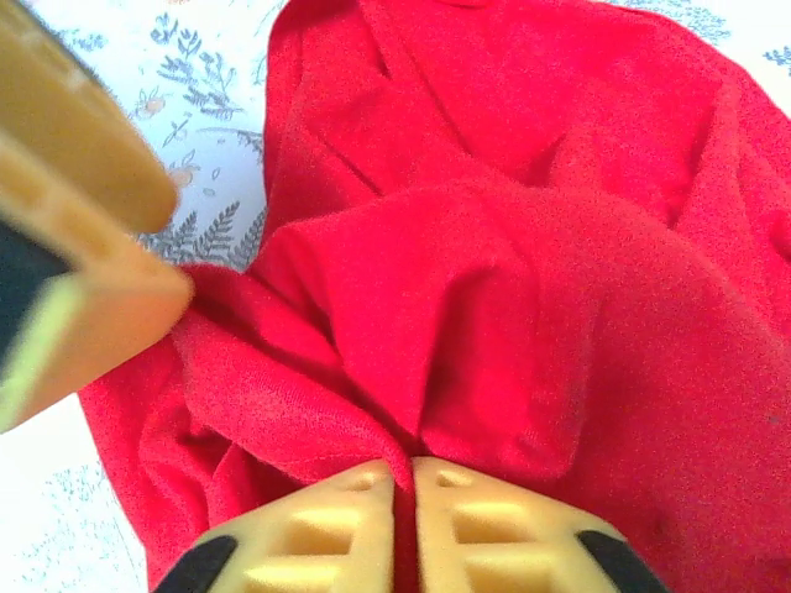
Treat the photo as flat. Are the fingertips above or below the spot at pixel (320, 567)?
The fingertips appear above the spot at pixel (320, 567) in the photo.
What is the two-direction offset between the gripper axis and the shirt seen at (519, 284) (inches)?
It's 0.9 inches right and 1.3 inches up.
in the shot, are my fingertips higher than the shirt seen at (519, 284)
No.
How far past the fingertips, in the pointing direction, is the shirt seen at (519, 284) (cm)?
2.1 centimetres or so.
